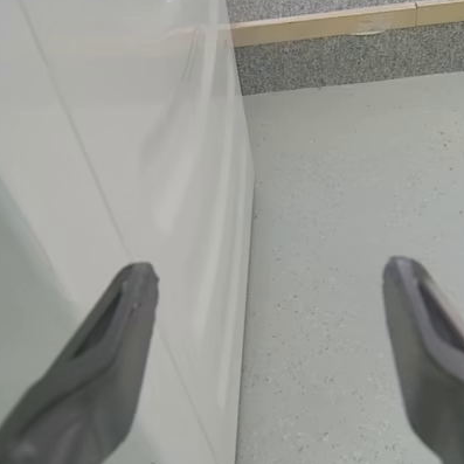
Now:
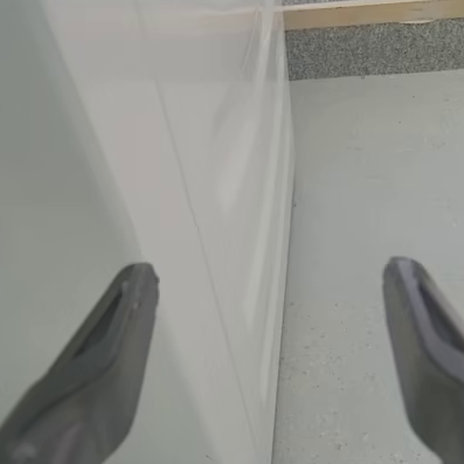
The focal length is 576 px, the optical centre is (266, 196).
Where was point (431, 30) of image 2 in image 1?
[383, 40]
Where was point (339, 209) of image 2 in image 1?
[298, 219]
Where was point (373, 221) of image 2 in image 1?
[331, 228]
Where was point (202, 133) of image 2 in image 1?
[131, 161]
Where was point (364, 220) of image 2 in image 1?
[322, 228]
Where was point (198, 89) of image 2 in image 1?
[123, 120]
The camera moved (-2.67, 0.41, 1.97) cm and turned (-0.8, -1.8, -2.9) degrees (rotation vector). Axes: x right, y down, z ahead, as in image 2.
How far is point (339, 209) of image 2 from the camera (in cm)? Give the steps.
Match in image 1: (298, 219)
Lens distortion: small
Corrected for the turn = (298, 219) rotated by (0.8, 1.8, 2.9) degrees = (315, 213)
Parallax in x = 315 - 339 = -24 px
Pixels from centre = 315 - 266 = 49 px
Depth = (focal length · move right - pixels from centre · move ahead) / parallax = (576 · (-2.67) - 49 · 1.97) / (-24) = (-1537.92 - 96.53) / (-24) = -1634.45 / (-24) = 68.1 cm
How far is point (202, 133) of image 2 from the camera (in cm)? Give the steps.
Match in image 1: (131, 161)
Lens distortion: small
Corrected for the turn = (131, 161) rotated by (0.8, 1.8, 2.9) degrees = (152, 147)
Parallax in x = 152 - 202 = -50 px
Pixels from centre = 152 - 266 = -114 px
Depth = (focal length · move right - pixels from centre · move ahead) / parallax = (576 · (-2.67) - (-114) · 1.97) / (-50) = (-1537.92 - (-224.58)) / (-50) = -1313.34 / (-50) = 26.3 cm
